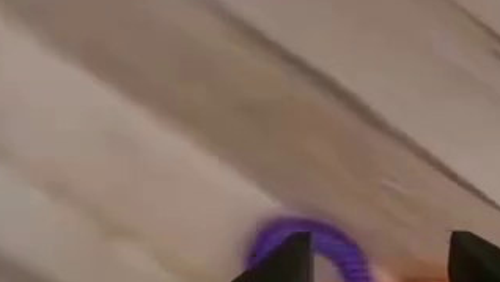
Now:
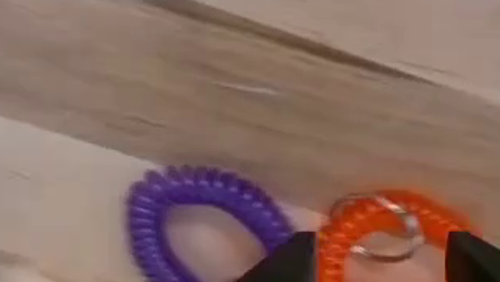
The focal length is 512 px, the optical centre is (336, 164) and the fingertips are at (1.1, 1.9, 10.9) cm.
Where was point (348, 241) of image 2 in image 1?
out of view
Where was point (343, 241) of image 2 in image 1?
out of view
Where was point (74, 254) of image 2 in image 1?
[184, 248]
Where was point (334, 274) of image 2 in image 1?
out of view
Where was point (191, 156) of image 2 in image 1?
[318, 211]
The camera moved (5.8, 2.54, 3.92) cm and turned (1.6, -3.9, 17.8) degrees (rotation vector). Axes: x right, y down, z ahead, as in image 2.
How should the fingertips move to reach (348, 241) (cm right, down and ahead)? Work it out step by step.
In image 1: out of view, so can't triangulate
Depth: about 16.1 cm
Right of the camera = (x - centre x) * depth / focal length = (348 - 336) * 16.1 / 512 = 0.4 cm
Down from the camera = (y - centre y) * depth / focal length = (241 - 164) * 16.1 / 512 = 2.4 cm
From the fingertips = (right, down, depth) - fingertips = (0.4, 2.4, 16.1) - (1.1, 1.9, 10.9) = (-0.7, 0.5, 5.2) cm
Between the fingers? no
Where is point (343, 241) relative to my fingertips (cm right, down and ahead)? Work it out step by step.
In image 1: out of view, so can't triangulate
Depth: about 16.1 cm
Right of the camera = (x - centre x) * depth / focal length = (343 - 336) * 16.1 / 512 = 0.2 cm
Down from the camera = (y - centre y) * depth / focal length = (241 - 164) * 16.1 / 512 = 2.4 cm
From the fingertips = (right, down, depth) - fingertips = (0.2, 2.4, 16.1) - (1.1, 1.9, 10.9) = (-0.9, 0.5, 5.2) cm
Between the fingers? no
